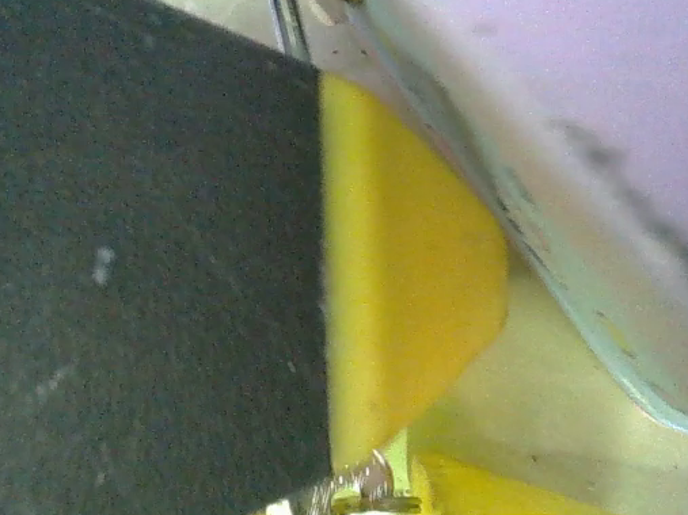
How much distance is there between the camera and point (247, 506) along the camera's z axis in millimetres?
42

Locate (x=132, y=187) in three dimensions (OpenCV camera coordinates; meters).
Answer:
(-0.017, -0.005, 0.041)

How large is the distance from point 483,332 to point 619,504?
0.149 feet

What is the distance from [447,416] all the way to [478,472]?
0.052ft

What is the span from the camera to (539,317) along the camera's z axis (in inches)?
3.76

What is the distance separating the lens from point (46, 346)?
3.9cm

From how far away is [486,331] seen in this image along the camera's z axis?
64 mm

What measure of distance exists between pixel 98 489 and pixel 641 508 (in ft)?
0.27

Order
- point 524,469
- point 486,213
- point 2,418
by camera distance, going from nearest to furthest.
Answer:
point 2,418 → point 486,213 → point 524,469

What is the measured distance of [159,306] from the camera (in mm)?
41

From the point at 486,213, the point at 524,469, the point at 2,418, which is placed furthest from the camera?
the point at 524,469

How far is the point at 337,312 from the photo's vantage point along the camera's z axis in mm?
44

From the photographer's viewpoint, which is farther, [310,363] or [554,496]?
[554,496]

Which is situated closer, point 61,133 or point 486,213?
point 61,133

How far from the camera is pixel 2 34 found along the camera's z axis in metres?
0.04

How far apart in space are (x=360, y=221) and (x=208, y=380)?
1.8cm

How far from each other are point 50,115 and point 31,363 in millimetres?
19

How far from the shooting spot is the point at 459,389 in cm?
9.8

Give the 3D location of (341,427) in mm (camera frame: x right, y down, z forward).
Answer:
(0, 14, 44)

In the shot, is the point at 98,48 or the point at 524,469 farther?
the point at 524,469

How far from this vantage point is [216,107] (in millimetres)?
43

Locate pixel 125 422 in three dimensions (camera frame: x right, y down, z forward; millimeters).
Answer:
(-17, 13, 40)
